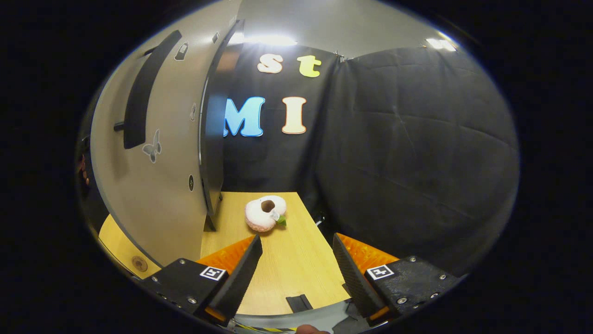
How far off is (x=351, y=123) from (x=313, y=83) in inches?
16.72

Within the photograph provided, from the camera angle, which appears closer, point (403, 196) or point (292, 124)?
point (403, 196)

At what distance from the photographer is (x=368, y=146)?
69.6 cm

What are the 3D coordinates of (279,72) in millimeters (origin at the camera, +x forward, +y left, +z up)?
(758, 116, 718)

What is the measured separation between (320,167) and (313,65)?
0.852m

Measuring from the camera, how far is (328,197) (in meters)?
0.928

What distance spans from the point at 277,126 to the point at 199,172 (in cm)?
62.0

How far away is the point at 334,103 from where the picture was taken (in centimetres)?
87.7

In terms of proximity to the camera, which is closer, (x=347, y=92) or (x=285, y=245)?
(x=285, y=245)

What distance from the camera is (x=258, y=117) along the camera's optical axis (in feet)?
2.609

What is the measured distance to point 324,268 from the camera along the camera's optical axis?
1.289 feet

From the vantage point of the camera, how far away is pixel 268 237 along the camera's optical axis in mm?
508

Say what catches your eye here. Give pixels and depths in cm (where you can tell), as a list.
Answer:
- pink doughnut-shaped toy (265,212): 52.7 cm
- small butterfly sticker (153,147)
- long dark handle (146,88)
- wooden table (296,260): 42.3 cm

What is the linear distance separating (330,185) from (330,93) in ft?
2.327

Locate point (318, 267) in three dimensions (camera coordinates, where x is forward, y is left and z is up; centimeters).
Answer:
(39.6, -7.2, -37.1)

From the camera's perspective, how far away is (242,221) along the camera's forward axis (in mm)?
564

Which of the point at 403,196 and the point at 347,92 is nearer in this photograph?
the point at 403,196

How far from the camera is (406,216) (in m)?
0.518
